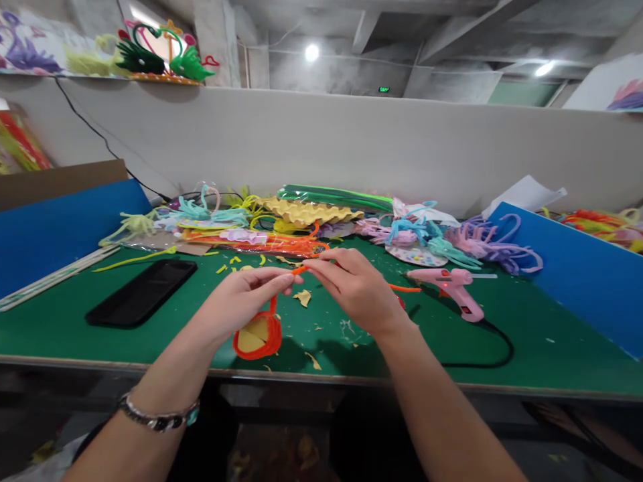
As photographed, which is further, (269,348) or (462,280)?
(462,280)

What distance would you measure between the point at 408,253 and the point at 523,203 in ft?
1.03

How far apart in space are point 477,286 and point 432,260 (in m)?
0.10

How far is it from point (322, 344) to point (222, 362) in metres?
0.13

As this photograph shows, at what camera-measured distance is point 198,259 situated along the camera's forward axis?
435 mm

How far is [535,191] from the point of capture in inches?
20.24

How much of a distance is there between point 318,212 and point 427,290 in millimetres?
322

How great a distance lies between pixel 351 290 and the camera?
18.7 centimetres

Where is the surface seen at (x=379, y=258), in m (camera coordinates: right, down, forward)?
(0.133, 0.055, 0.501)

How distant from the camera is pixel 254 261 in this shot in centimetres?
44.2

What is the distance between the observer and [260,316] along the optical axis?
0.765 feet

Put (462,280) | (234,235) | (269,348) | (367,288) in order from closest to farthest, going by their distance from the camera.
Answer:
(367,288) < (269,348) < (462,280) < (234,235)

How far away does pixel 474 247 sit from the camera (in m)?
0.50

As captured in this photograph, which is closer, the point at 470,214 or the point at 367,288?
the point at 367,288

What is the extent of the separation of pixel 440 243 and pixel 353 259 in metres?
0.39

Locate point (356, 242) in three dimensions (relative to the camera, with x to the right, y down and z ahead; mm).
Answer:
(90, 6, 566)

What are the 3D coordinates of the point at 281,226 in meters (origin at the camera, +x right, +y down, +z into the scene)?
(-0.104, -0.050, 0.542)

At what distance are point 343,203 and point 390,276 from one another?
0.28 m

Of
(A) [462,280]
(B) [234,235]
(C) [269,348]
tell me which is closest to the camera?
(C) [269,348]

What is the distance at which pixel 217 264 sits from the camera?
1.397ft

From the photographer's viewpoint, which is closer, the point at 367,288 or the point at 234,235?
the point at 367,288

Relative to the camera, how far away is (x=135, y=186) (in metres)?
0.50

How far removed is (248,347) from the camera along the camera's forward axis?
21.7cm
